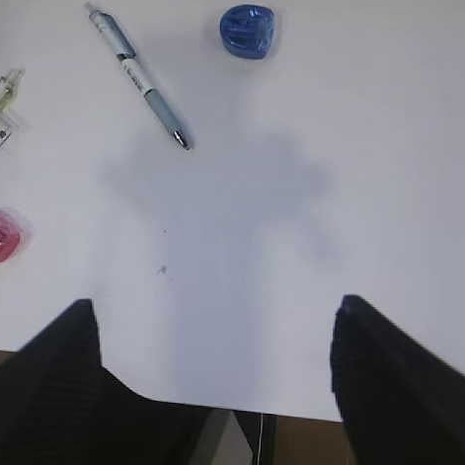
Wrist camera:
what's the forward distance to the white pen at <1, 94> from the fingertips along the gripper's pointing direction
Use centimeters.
The white pen at <1, 94> lies ahead of the gripper tips, along the gripper axis, by 30.9 centimeters.
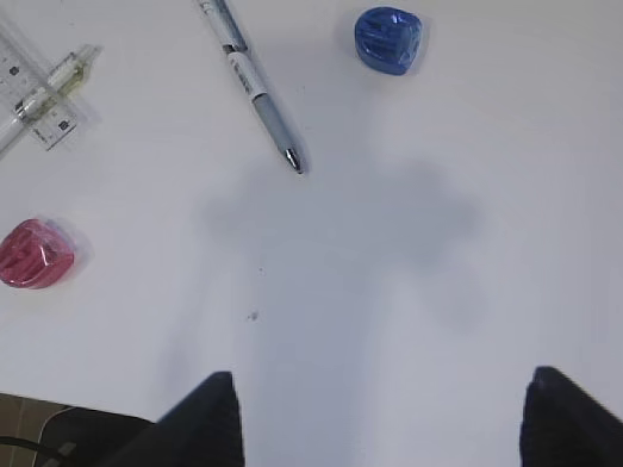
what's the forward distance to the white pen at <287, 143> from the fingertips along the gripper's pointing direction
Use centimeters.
The white pen at <287, 143> lies ahead of the gripper tips, along the gripper axis, by 26.8 centimeters.
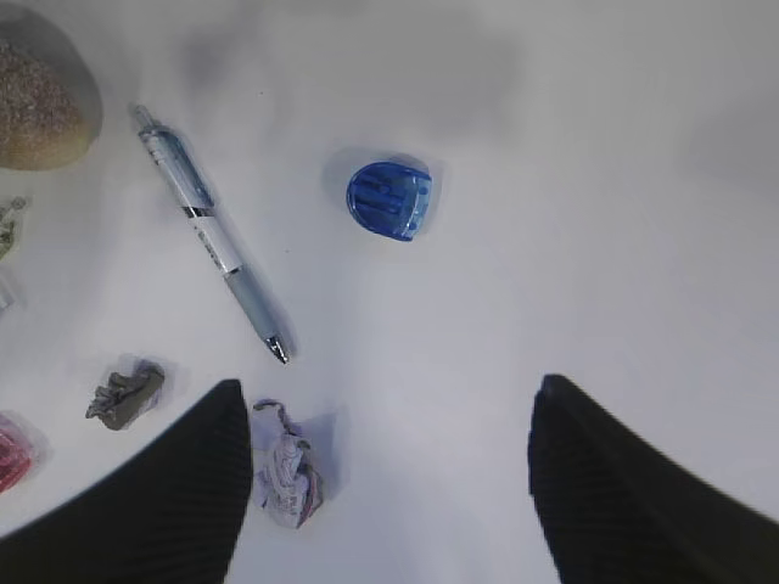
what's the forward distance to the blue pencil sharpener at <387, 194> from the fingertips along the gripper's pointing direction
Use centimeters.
The blue pencil sharpener at <387, 194> lies ahead of the gripper tips, along the gripper axis, by 18.6 centimeters.
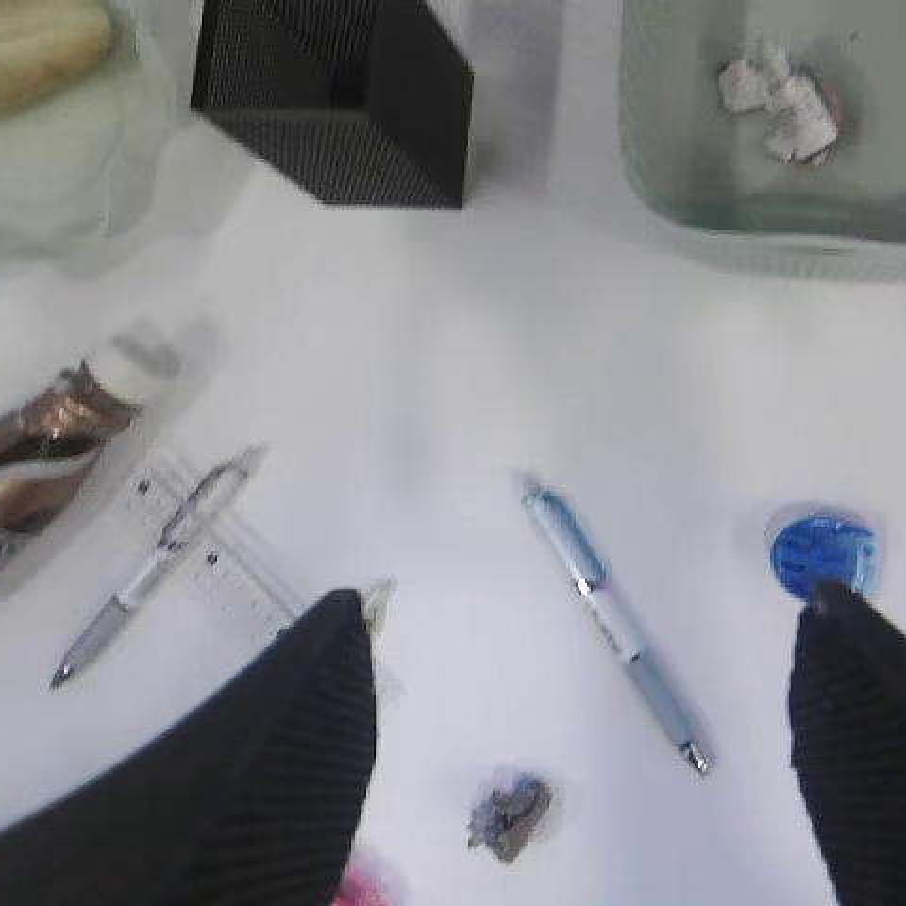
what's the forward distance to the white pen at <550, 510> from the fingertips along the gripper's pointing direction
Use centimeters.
The white pen at <550, 510> lies ahead of the gripper tips, along the gripper axis, by 25.2 centimeters.
